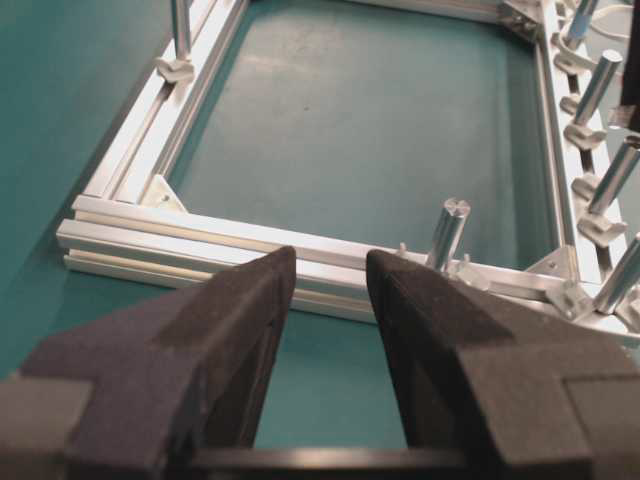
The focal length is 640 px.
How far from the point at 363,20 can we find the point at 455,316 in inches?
19.46

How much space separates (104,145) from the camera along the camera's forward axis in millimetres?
418

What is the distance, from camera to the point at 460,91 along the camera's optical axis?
487 millimetres

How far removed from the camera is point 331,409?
0.308 m

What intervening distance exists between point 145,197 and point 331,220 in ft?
0.364

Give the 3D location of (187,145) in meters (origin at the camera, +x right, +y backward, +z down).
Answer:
(-0.081, -0.423, -0.060)

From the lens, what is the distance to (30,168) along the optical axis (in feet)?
1.308

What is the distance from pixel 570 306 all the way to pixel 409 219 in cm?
10.9

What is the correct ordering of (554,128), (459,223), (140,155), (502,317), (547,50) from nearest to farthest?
(502,317) → (459,223) → (140,155) → (554,128) → (547,50)

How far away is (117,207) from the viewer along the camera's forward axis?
34.6 cm

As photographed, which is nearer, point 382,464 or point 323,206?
point 382,464

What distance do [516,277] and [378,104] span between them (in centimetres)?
18.7

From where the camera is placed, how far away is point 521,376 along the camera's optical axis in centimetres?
7.2

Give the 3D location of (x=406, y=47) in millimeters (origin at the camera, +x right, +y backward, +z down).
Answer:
(80, -523, -155)

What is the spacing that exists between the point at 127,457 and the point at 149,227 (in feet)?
0.951

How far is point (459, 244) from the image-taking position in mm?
383

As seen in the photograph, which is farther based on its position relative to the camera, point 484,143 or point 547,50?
point 547,50

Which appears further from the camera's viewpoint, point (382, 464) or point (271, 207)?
point (271, 207)

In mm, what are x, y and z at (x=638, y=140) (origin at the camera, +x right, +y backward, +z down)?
(173, -332, -50)

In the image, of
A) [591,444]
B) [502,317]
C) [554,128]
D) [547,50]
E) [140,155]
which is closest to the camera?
[591,444]

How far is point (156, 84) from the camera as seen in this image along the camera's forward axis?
1.381ft

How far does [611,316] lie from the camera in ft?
1.067
